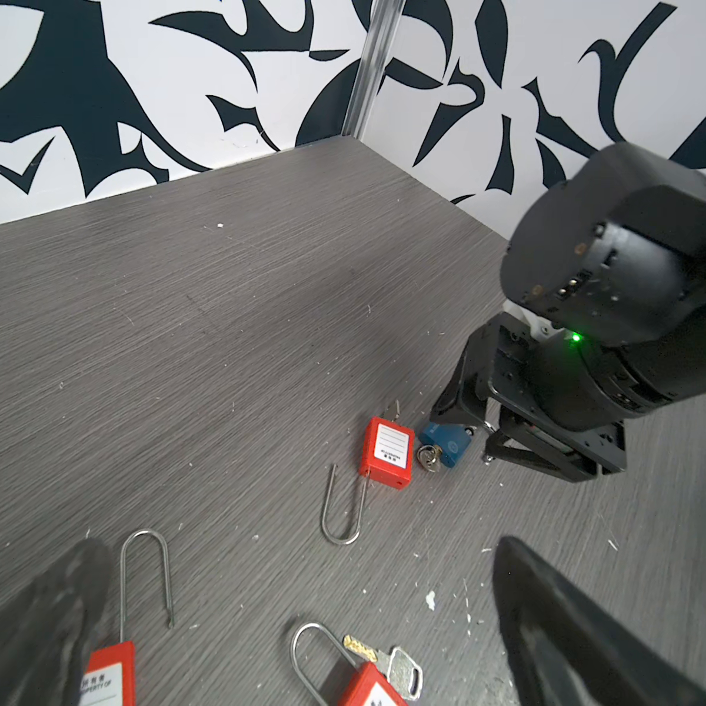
Along the direction of approach, how far does the blue padlock at pixel 451,437 lie ahead of the tips, in inches? Tell me briefly. 8.6 in or so.
Estimate the gripper-frame move that brings the fingertips to the red padlock at pixel 110,672. (Unit: inches) Reply in plain English. To get to the red padlock at pixel 110,672: 3.8 in to the left, 6.1 in down and 2.1 in forward.
How do I reposition the tool tip sideways and up or down so it's aimed at the silver key, in inches? Tell me briefly. Just 2.6 in to the right and 8.0 in down.
Does the end effector need a leftward or rightward shift to align with the blue padlock at pixel 451,437? Tell me briefly. From what I can see, right.
